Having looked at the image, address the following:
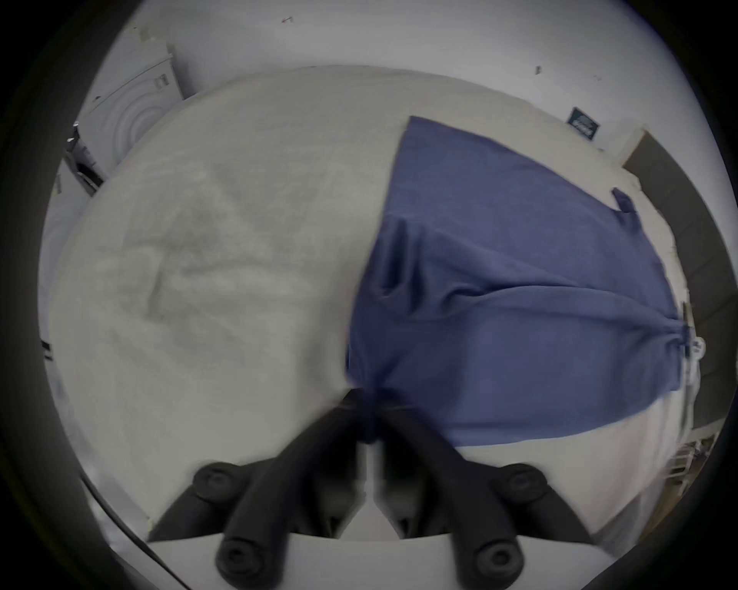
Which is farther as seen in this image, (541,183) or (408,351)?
(541,183)

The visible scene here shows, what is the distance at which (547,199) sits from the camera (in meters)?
0.183

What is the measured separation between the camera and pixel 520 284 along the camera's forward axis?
13.8 cm

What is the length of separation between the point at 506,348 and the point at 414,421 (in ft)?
0.286

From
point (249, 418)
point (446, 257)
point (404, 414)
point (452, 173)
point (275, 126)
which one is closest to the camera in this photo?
point (404, 414)

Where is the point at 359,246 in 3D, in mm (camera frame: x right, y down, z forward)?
(-7, -34, 145)

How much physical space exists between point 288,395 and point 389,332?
0.068 m

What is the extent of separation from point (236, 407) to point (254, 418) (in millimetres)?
13

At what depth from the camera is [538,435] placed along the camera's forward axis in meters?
0.101

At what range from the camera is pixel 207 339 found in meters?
0.117

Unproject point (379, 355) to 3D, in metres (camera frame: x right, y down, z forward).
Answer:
(0.006, 0.033, 0.118)

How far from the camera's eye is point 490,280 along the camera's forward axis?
0.451 ft

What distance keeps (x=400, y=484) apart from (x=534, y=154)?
41.6cm

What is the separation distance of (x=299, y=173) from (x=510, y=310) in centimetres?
20.7

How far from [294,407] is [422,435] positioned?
7.4 cm

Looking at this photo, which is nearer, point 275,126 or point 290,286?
point 290,286

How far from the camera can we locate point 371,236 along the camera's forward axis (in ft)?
0.486

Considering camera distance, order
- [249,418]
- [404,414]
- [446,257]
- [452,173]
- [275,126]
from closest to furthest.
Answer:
[404,414]
[249,418]
[446,257]
[452,173]
[275,126]

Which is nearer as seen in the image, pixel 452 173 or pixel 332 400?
pixel 332 400

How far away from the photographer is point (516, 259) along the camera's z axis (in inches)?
5.79

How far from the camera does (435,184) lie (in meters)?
0.173

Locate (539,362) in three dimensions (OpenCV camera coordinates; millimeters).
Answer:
(120, 47, 119)

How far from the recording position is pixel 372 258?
141 millimetres
